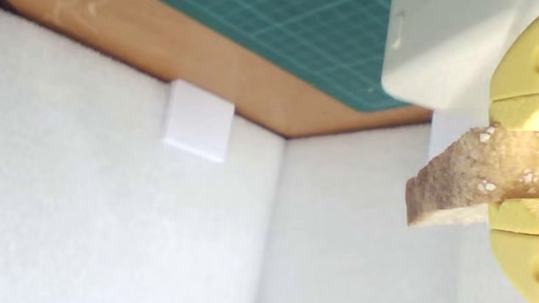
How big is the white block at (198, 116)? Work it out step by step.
Actual size ≈ 6.6 cm
Edge pixels: (191, 152), (204, 90)
Apparent size = √((204 - 191)² + (152 - 90)²) = 63 px
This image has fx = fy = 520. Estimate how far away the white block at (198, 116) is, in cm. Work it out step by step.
Distance = focal length · actual size / apparent size = 520 · 6.6 / 63 = 54.5 cm
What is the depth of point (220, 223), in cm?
55.4
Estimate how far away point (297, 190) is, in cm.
58.6
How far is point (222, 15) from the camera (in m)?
0.379
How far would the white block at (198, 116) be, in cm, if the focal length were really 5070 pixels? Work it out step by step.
Distance = focal length · actual size / apparent size = 5070 · 6.6 / 63 = 531.1 cm
